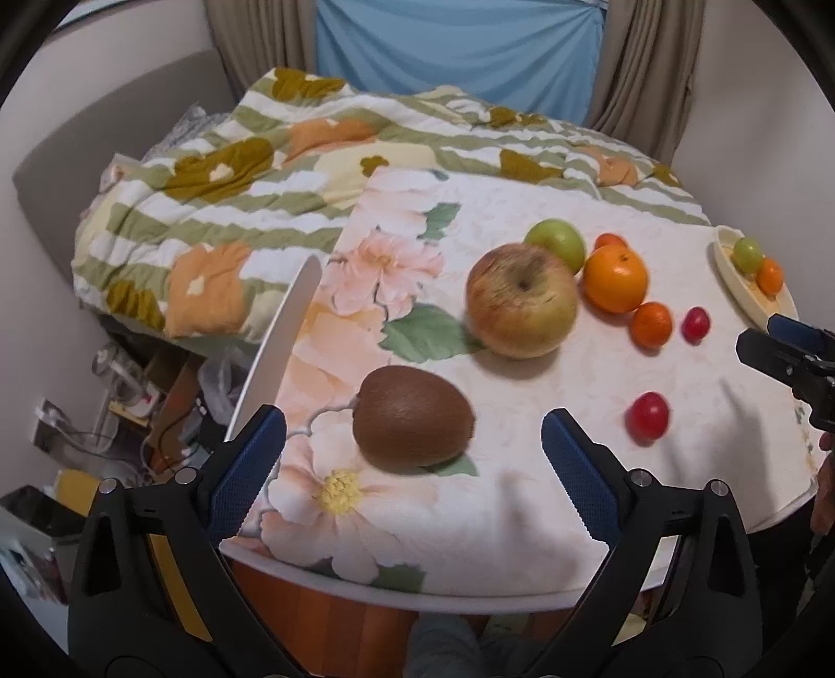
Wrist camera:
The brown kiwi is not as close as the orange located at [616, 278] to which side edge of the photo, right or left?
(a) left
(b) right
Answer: b
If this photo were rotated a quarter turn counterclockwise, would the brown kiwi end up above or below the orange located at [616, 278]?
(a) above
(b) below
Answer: b
